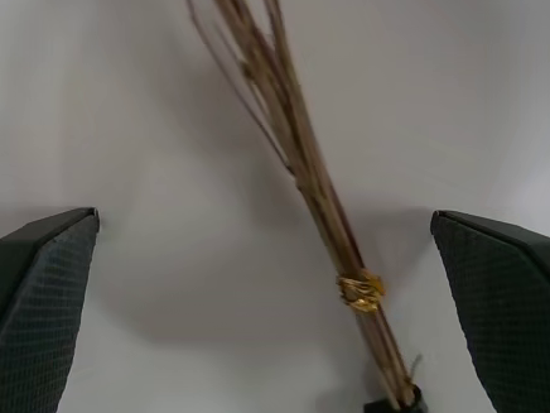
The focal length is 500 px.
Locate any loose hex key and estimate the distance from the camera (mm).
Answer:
No loose hex key in view, so I can't say.
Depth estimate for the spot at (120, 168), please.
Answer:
107 mm
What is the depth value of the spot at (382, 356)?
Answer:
110 mm
